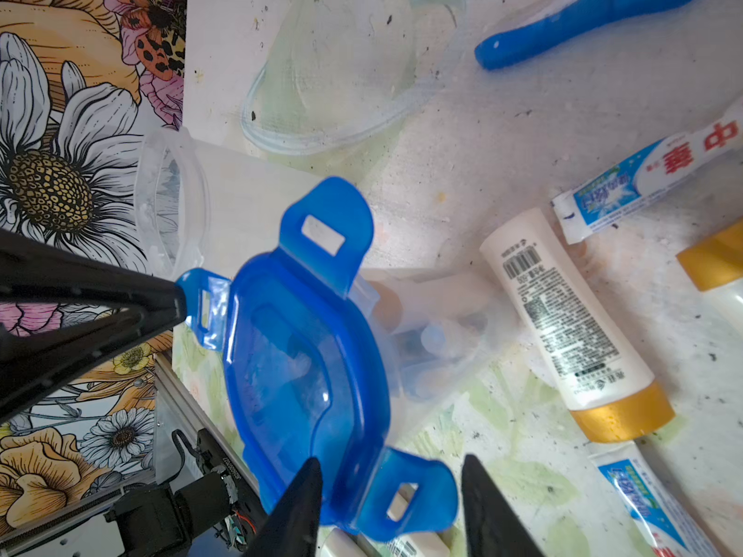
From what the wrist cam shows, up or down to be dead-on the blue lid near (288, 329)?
For pointing at the blue lid near (288, 329), the required shift in the wrist image is up.
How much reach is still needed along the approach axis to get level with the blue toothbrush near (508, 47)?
Projected onto the approach axis, the distance from the fingertips to the blue toothbrush near (508, 47) comes to 15.8 centimeters.
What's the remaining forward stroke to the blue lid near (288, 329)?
Depth-wise, along the approach, the blue lid near (288, 329) lies in front of the fingers by 3.1 centimeters.
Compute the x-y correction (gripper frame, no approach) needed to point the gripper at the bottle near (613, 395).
To line the gripper up with the bottle near (613, 395) in its own frame, it should move 11.1 centimeters right and 2.5 centimeters down.
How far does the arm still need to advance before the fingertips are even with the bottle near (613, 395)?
The along-axis distance from the fingertips to the bottle near (613, 395) works out to 5.6 centimeters.
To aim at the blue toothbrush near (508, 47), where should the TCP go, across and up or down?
Aiming the tool tip at the blue toothbrush near (508, 47) without moving forward requires 6.7 centimeters right and 12.5 centimeters up.
